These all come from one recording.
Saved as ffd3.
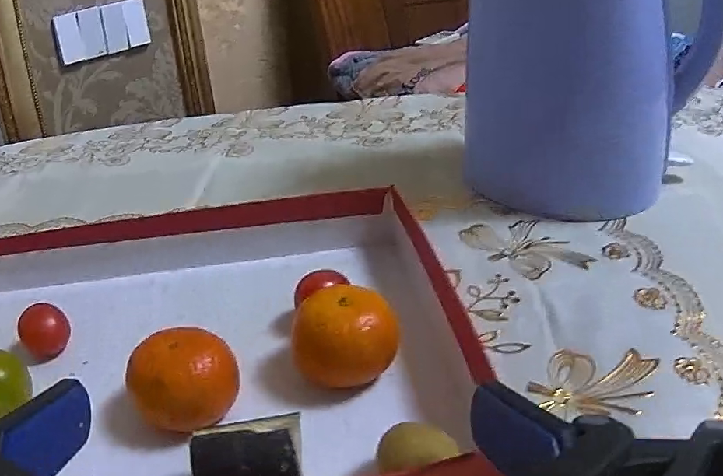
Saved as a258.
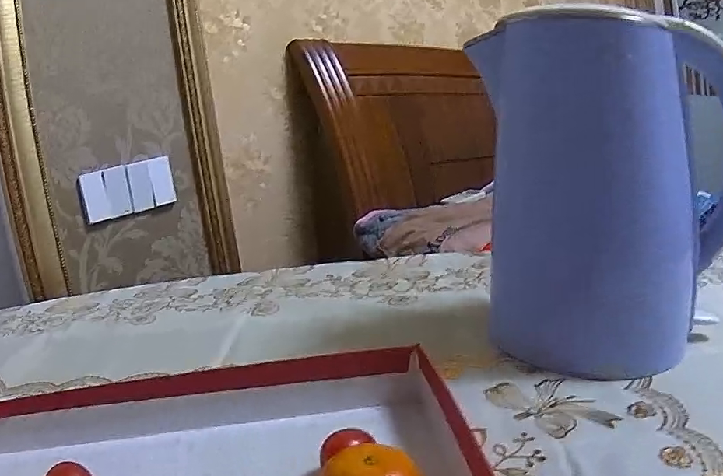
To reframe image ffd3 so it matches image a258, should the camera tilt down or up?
up
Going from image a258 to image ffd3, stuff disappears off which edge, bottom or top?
top
